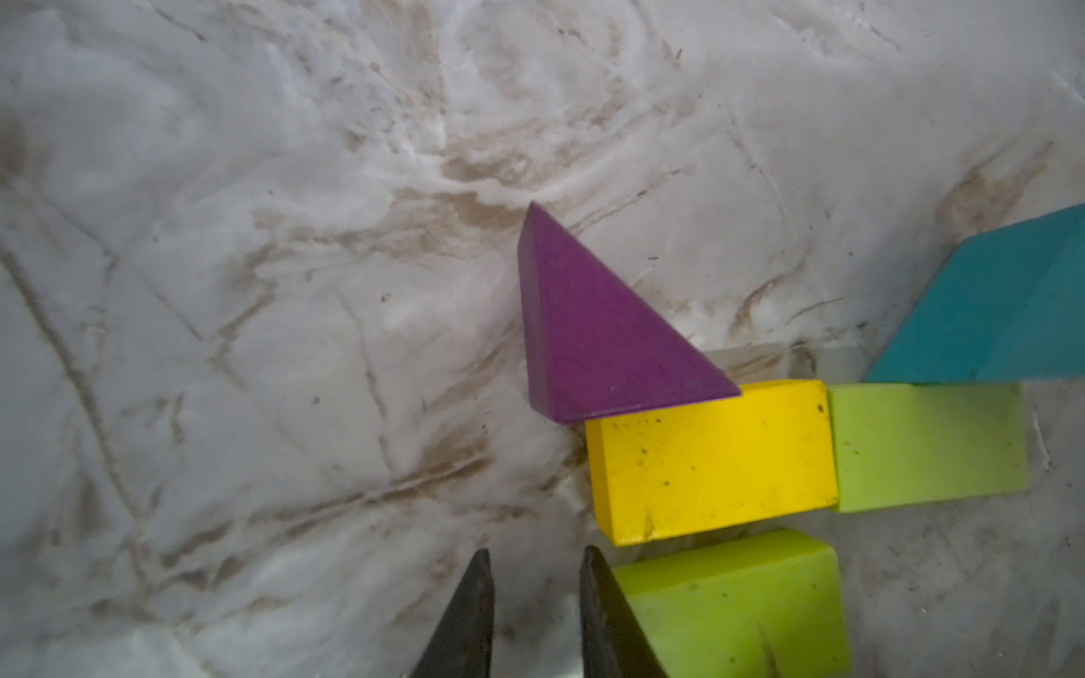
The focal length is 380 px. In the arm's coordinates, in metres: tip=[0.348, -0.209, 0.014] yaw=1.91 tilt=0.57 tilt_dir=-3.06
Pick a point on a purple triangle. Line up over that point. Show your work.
Purple triangle: pixel (612, 361)
Going straight down, the gripper lands at: (534, 560)
Offset right in the image ≈ 0.010 m
Offset up in the image ≈ 0.047 m
Image right, in the arm's axes = (cos(yaw), sin(yaw)) = (cos(1.91), sin(1.91)) = (-0.333, 0.943)
Image up, in the arm's axes = (-sin(yaw), cos(yaw)) = (-0.943, -0.333)
Move = offset right * image right + offset up * image up = 0.010 * (-0.333, 0.943) + 0.047 * (-0.943, -0.333) = (-0.048, -0.006) m
Target = tip + move = (0.348, -0.209) + (-0.048, -0.006) = (0.300, -0.215) m
Distance to move = sqrt((-0.048)^2 + (-0.006)^2) = 0.048 m
Lined up already (within 0.02 m)? 0.048 >= 0.02, so no
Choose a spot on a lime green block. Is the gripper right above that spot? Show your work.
Lime green block: pixel (928, 443)
Going straight down, the gripper lands at: (534, 560)
Offset right in the image ≈ 0.102 m
Offset up in the image ≈ 0.029 m
Image right, in the arm's axes = (cos(yaw), sin(yaw)) = (cos(1.91), sin(1.91)) = (-0.333, 0.943)
Image up, in the arm's axes = (-sin(yaw), cos(yaw)) = (-0.943, -0.333)
Move = offset right * image right + offset up * image up = 0.102 * (-0.333, 0.943) + 0.029 * (-0.943, -0.333) = (-0.061, 0.087) m
Target = tip + move = (0.348, -0.209) + (-0.061, 0.087) = (0.287, -0.122) m
Distance to move = sqrt((-0.061)^2 + 0.087^2) = 0.106 m
Lined up (within 0.02 m)? 0.106 >= 0.02, so no
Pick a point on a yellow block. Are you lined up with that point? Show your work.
Yellow block: pixel (714, 464)
Going straight down, the gripper lands at: (534, 560)
Offset right in the image ≈ 0.041 m
Offset up in the image ≈ 0.025 m
Image right, in the arm's axes = (cos(yaw), sin(yaw)) = (cos(1.91), sin(1.91)) = (-0.333, 0.943)
Image up, in the arm's axes = (-sin(yaw), cos(yaw)) = (-0.943, -0.333)
Move = offset right * image right + offset up * image up = 0.041 * (-0.333, 0.943) + 0.025 * (-0.943, -0.333) = (-0.037, 0.030) m
Target = tip + move = (0.348, -0.209) + (-0.037, 0.030) = (0.311, -0.179) m
Distance to move = sqrt((-0.037)^2 + 0.030^2) = 0.048 m
Lined up (within 0.02 m)? 0.048 >= 0.02, so no
